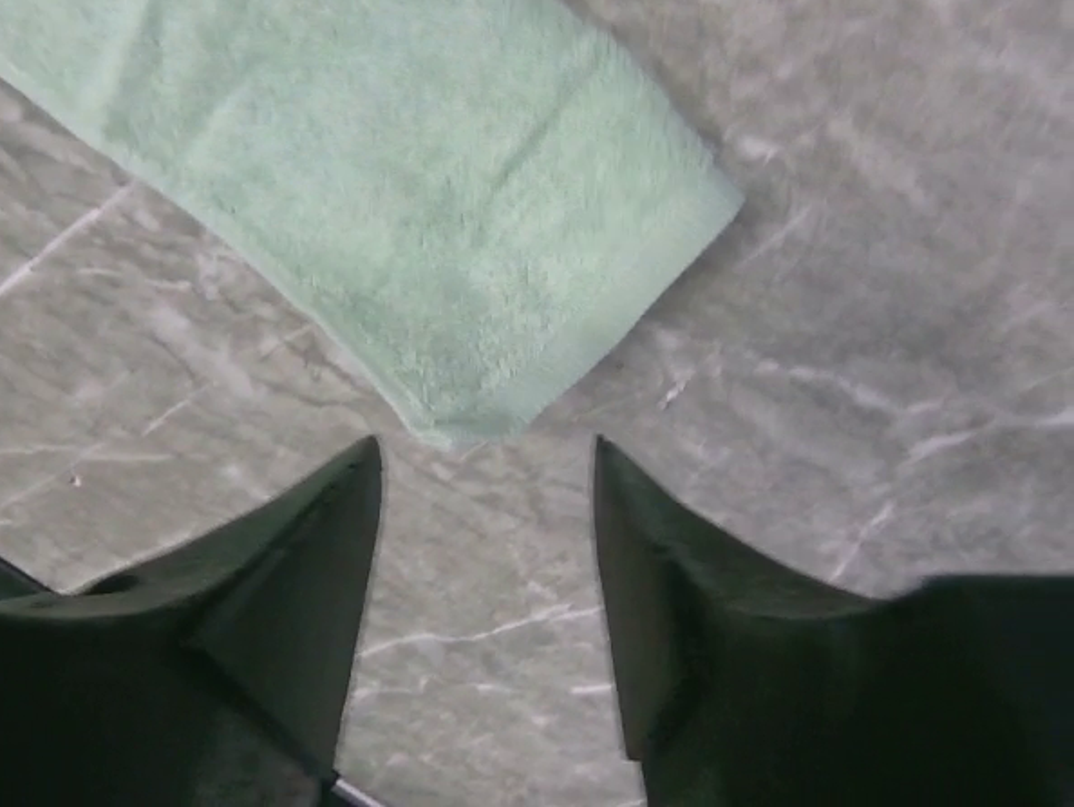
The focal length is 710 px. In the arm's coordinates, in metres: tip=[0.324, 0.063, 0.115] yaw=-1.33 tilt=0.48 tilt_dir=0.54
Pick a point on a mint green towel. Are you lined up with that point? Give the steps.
Mint green towel: pixel (436, 156)
Going straight down, the gripper lands at: (544, 300)
Offset right in the image ≈ -0.036 m
Offset up in the image ≈ 0.047 m
Image right, in the arm's axes = (cos(yaw), sin(yaw)) = (cos(-1.33), sin(-1.33)) = (0.238, -0.971)
Image up, in the arm's axes = (-sin(yaw), cos(yaw)) = (0.971, 0.238)
Move = offset right × image right + offset up × image up = -0.036 × (0.238, -0.971) + 0.047 × (0.971, 0.238) = (0.037, 0.046) m
Goal = tip + move = (0.324, 0.063) + (0.037, 0.046) = (0.361, 0.109) m
Distance to move = √(0.037² + 0.046²) = 0.059 m
Lined up (within 0.02 m)? 0.059 ≥ 0.02, so no
